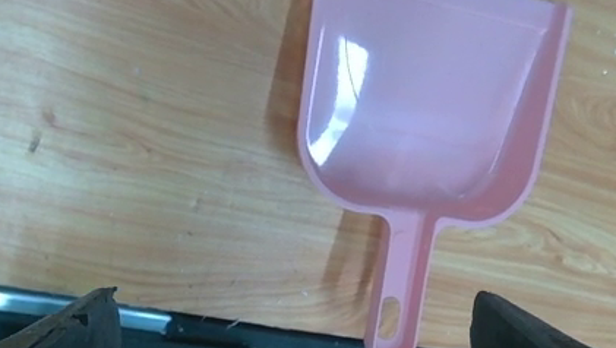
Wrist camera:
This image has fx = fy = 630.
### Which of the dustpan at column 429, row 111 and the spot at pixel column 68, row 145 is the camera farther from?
dustpan at column 429, row 111

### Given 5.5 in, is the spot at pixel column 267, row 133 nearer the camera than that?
no

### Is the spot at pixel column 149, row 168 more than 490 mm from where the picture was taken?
no

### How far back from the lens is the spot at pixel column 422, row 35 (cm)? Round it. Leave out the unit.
34

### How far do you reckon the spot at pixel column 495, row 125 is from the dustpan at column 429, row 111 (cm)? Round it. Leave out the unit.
4

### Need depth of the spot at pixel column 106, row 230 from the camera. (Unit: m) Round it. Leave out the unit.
0.32

